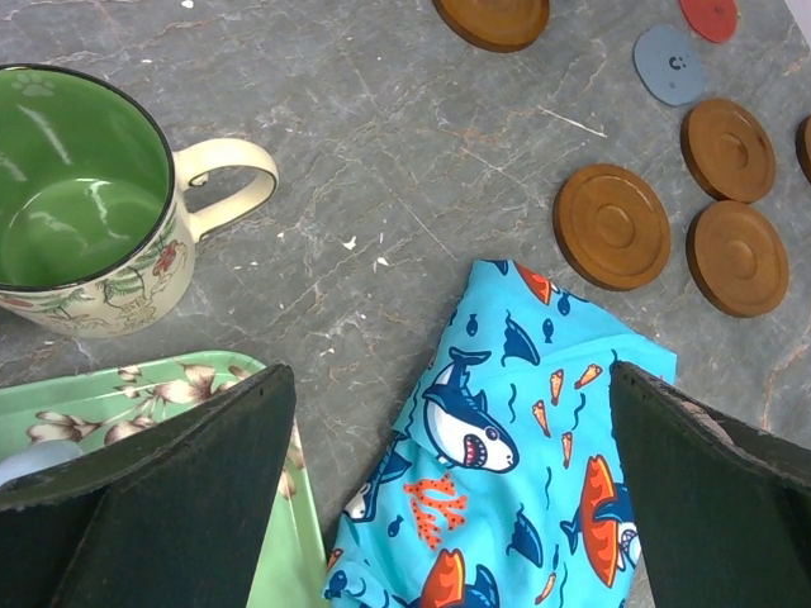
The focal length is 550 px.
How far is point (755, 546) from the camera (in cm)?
7.6
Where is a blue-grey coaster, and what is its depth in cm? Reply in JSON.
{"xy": [665, 57], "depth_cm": 53.4}
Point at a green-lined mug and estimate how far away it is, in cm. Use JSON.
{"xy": [53, 222], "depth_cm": 30.6}
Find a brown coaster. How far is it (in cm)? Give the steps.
Position in the image: (610, 218)
Endpoints: (582, 169), (640, 285)
Apparent span = √((640 - 582)² + (285 - 169)²) = 130 px
Actual span ≈ 10.7 cm
Depth = focal length · actual span / apparent span = 550 · 10.7 / 130 = 45.3 cm
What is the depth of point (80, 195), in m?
0.308
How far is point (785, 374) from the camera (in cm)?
49.2
